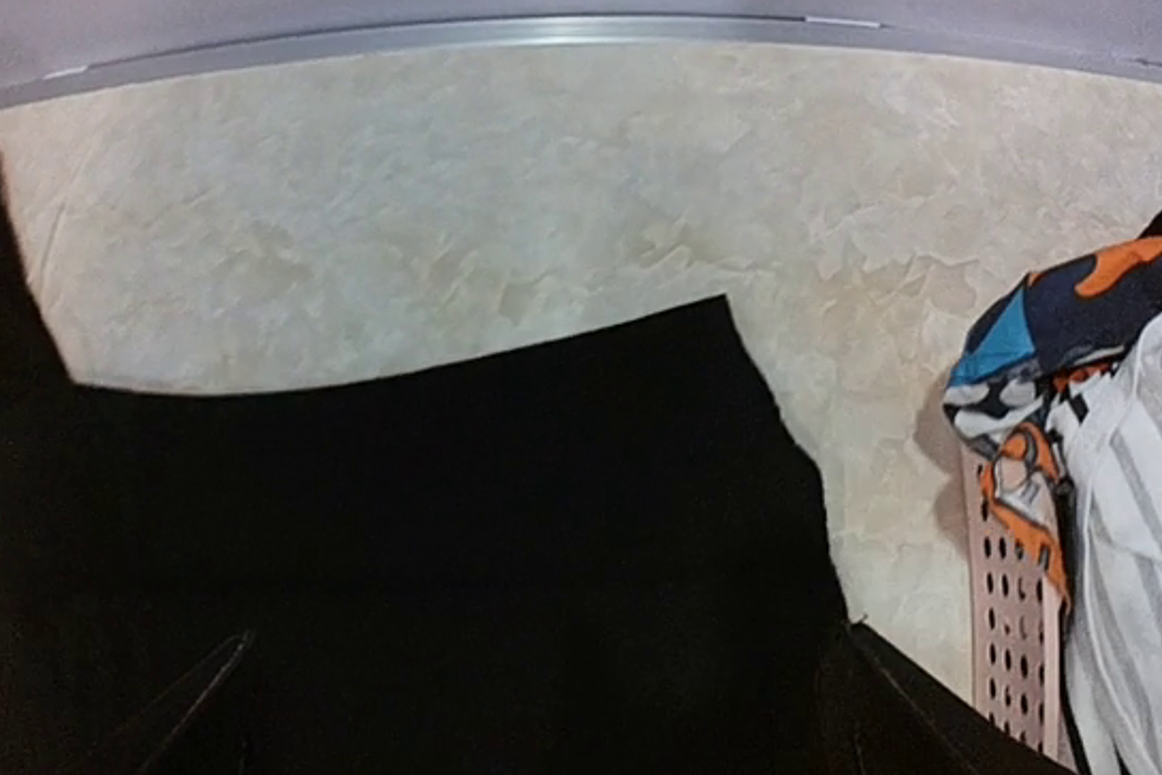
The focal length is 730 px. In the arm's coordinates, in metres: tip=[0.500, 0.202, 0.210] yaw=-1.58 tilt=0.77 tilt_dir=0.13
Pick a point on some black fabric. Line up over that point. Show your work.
Black fabric: at (532, 586)
Where the gripper would land: (612, 590)
Offset right in the image: about -0.032 m
Offset up in the image: about 0.003 m
Image right, in the arm's axes = (cos(yaw), sin(yaw)) = (cos(-1.58), sin(-1.58)) = (-0.009, -1.000)
Image up, in the arm's axes = (-sin(yaw), cos(yaw)) = (1.000, -0.009)
Move = offset right * image right + offset up * image up = -0.032 * (-0.009, -1.000) + 0.003 * (1.000, -0.009) = (0.003, 0.032) m
New position = tip + move = (0.500, 0.202) + (0.003, 0.032) = (0.503, 0.234) m
Length of the move = sqrt(0.003^2 + 0.032^2) = 0.032 m
Lined up to begin with (within 0.02 m)? 0.032 >= 0.02, so no
